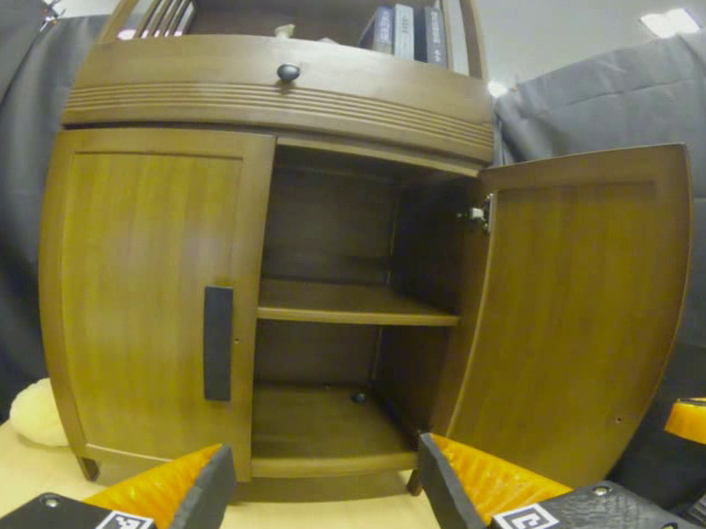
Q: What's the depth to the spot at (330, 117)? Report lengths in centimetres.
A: Estimated at 38.0 cm.
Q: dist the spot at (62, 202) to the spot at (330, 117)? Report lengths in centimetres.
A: Somewhere around 32.9 cm.
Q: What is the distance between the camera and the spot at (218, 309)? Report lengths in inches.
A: 13.7 in, roughly.
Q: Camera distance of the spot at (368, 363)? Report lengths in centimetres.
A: 91.0 cm, roughly.
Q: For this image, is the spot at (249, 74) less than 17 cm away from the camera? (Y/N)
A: N
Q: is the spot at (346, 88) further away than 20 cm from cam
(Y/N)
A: Y
